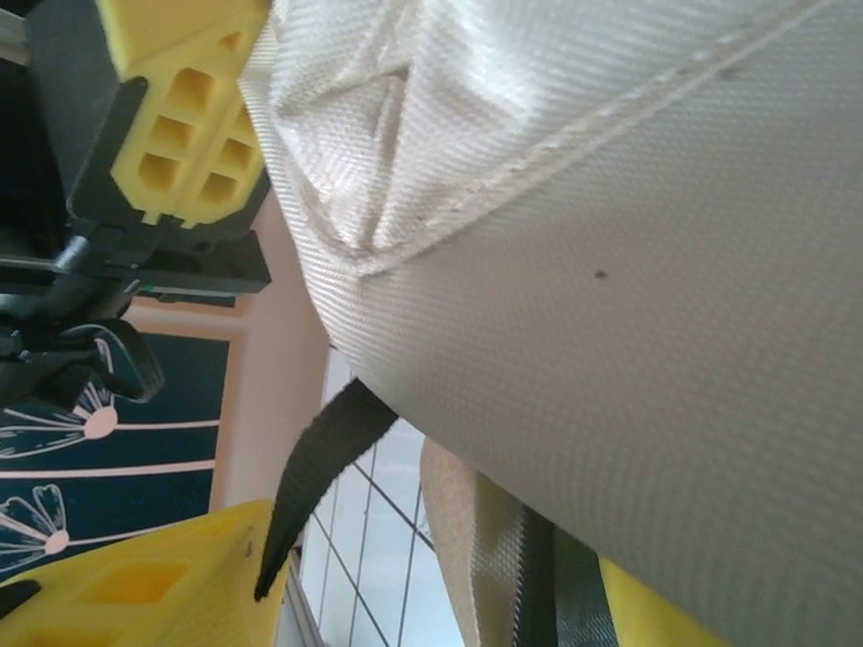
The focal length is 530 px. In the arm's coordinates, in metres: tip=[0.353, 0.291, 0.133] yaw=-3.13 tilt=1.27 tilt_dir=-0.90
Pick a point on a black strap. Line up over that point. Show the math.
Black strap: pixel (317, 465)
Where the gripper would land: (846, 525)
Offset right in the picture ≈ -0.006 m
Offset up in the picture ≈ 0.010 m
Picture right, in the arm's axes = (cos(yaw), sin(yaw)) = (cos(-3.13), sin(-3.13)) = (-1.000, -0.012)
Picture up, in the arm's axes = (-sin(yaw), cos(yaw)) = (0.012, -1.000)
Move = offset right × picture right + offset up × picture up = -0.006 × (-1.000, -0.012) + 0.010 × (0.012, -1.000) = (0.006, -0.010) m
Goal = tip + move = (0.353, 0.291) + (0.006, -0.010) = (0.359, 0.281) m
Distance to move = √(0.006² + (-0.010)²) = 0.012 m
Already lined up (within 0.02 m)? 0.012 < 0.02, so yes
